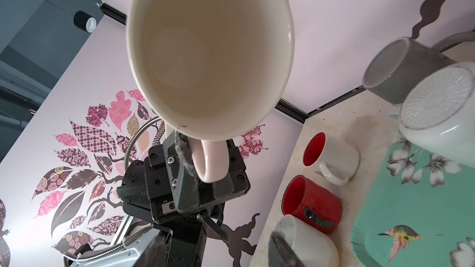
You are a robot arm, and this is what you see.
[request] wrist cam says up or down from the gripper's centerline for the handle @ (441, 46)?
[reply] up
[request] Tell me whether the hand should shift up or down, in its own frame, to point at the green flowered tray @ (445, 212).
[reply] down
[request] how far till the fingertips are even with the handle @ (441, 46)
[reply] 8.5 inches
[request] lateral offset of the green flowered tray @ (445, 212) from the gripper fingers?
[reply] 10.9 inches right
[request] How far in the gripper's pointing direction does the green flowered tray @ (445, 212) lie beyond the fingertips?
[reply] 4.9 inches
